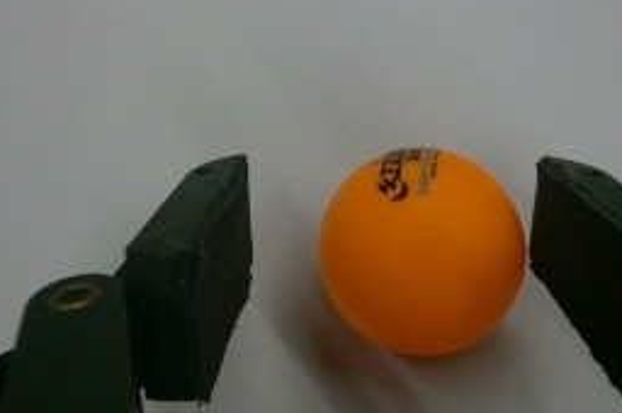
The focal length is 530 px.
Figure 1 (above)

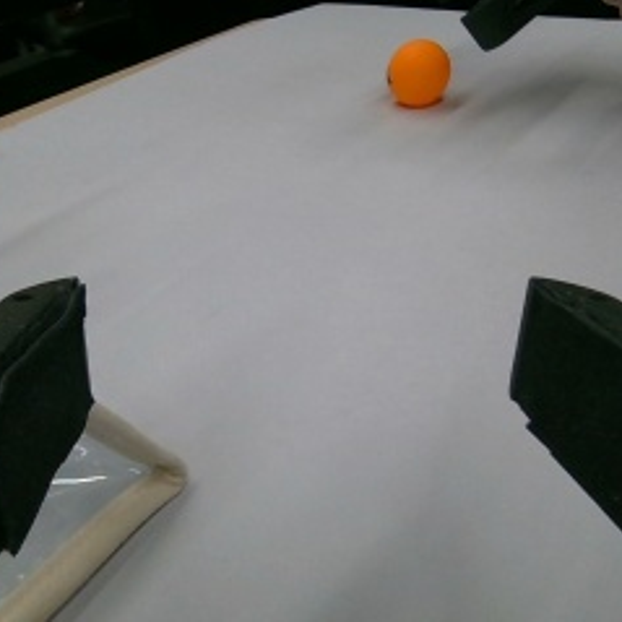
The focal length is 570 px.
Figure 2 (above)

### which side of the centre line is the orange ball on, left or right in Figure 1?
Right

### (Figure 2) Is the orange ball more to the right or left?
Right

